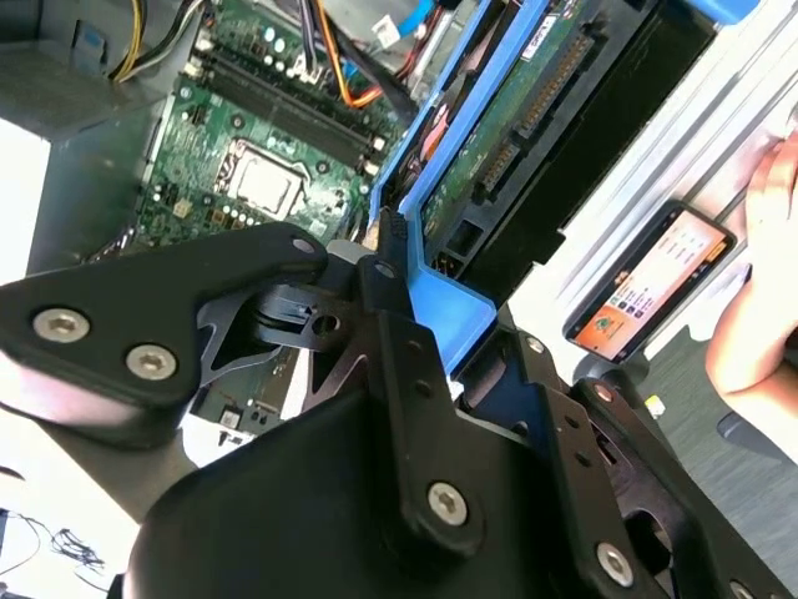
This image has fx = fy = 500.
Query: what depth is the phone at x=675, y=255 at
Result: The phone at x=675, y=255 sits about 45.2 cm away.
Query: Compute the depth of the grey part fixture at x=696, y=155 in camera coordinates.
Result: Depth: 41.9 cm.
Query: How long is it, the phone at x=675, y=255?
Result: 16.3 cm end to end.
